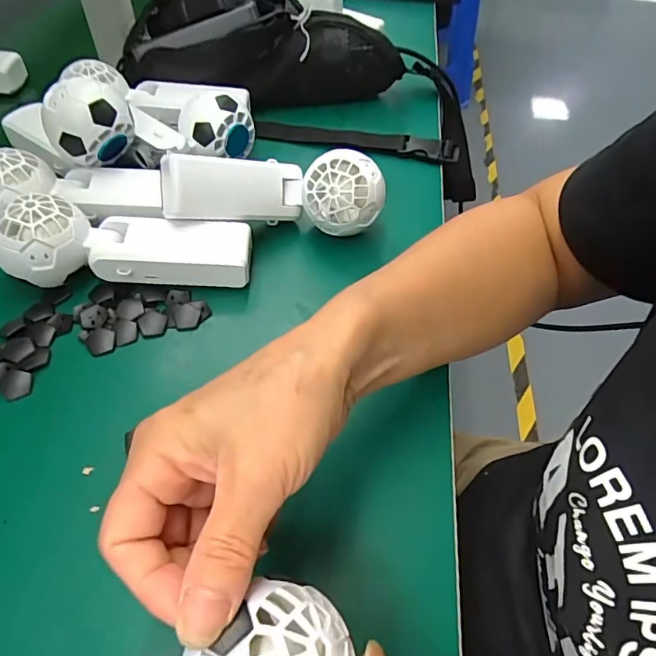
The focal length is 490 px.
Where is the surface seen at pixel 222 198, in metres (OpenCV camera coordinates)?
(-0.076, -0.093, 0.349)

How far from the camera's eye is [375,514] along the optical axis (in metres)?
0.263

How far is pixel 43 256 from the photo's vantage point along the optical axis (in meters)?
0.317

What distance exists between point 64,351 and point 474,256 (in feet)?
0.866

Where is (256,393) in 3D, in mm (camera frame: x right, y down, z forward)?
(-27, 24, 181)

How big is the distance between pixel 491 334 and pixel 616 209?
0.296ft

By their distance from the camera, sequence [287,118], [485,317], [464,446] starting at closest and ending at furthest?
1. [485,317]
2. [464,446]
3. [287,118]

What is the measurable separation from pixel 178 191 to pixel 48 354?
136 mm

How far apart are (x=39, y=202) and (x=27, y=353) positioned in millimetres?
99

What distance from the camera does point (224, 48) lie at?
45.5 cm

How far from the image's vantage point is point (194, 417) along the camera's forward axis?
179mm

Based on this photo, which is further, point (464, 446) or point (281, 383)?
point (464, 446)

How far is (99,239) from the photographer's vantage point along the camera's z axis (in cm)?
33.5

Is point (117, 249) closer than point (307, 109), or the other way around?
point (117, 249)

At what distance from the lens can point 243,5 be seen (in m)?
0.462

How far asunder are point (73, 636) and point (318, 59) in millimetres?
487

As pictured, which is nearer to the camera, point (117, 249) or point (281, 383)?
point (281, 383)

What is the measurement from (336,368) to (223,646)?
102 millimetres

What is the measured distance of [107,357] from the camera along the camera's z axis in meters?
0.316

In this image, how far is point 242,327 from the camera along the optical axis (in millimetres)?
339

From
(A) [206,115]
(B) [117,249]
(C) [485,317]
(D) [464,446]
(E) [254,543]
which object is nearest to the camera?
(E) [254,543]

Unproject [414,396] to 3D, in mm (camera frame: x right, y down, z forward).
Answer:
(48, 38, 276)

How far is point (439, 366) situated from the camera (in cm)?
27.6
